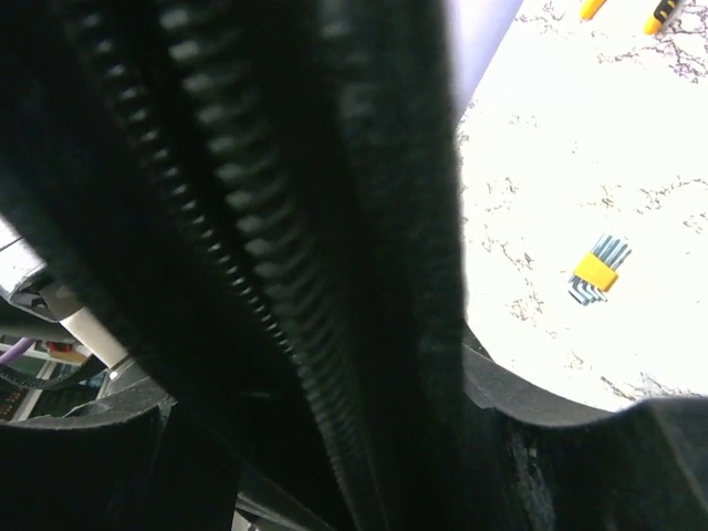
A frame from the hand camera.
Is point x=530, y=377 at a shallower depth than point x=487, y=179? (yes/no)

yes

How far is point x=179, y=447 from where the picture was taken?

7.5 cm

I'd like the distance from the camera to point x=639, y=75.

38.0 cm

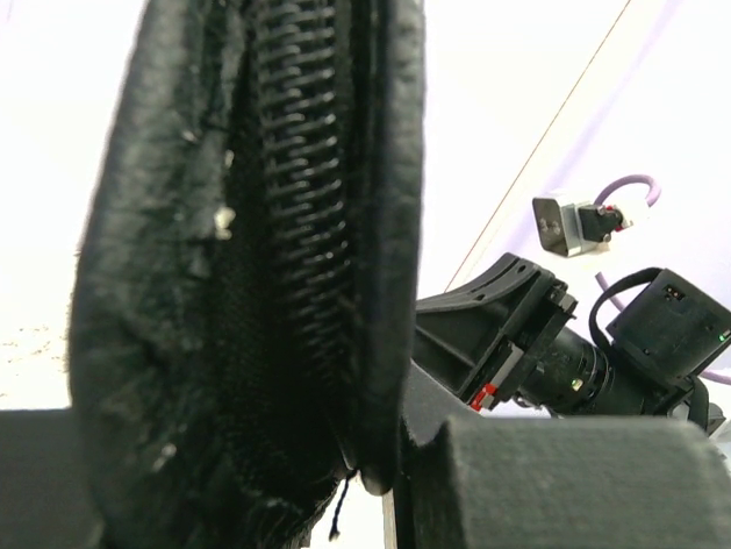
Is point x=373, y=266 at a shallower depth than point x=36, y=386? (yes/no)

yes

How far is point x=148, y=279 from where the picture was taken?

5.0 cm

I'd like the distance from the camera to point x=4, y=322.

55.5 cm

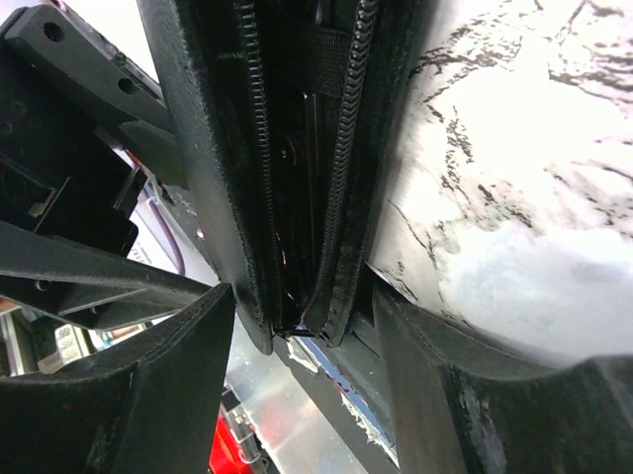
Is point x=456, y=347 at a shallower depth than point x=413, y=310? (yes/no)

yes

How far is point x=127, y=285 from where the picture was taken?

15.9 cm

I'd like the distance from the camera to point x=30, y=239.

14.6 cm

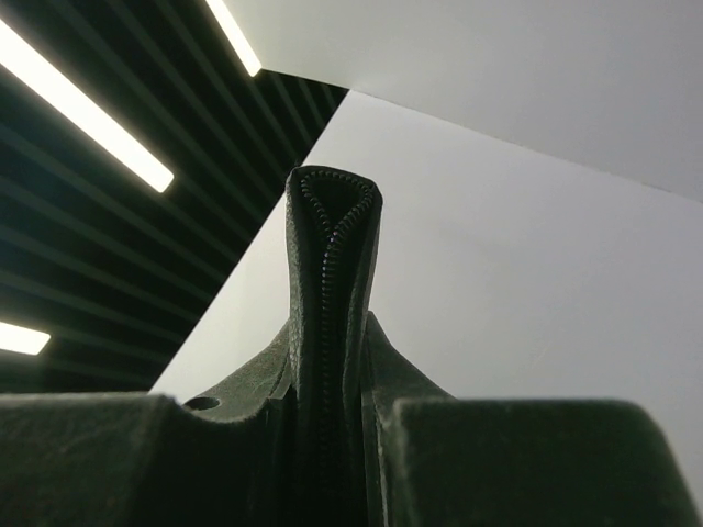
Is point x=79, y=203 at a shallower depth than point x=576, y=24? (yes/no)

no

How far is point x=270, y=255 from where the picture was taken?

91.2 cm

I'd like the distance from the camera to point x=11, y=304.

175.4 cm

